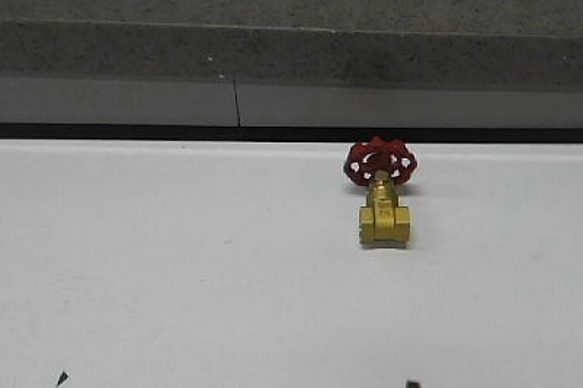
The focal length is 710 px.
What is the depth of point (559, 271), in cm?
48.6
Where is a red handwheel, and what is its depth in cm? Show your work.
Location: (384, 154)
Edge pixels: (344, 163), (414, 157)
Size in pixels = √((414 - 344)² + (163 - 157)²) = 70 px
True size ≈ 5.1 cm
Distance = focal length · true size / size in pixels = 710 · 5.1 / 70 = 51.7 cm
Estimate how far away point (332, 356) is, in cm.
42.6
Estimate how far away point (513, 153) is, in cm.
57.6
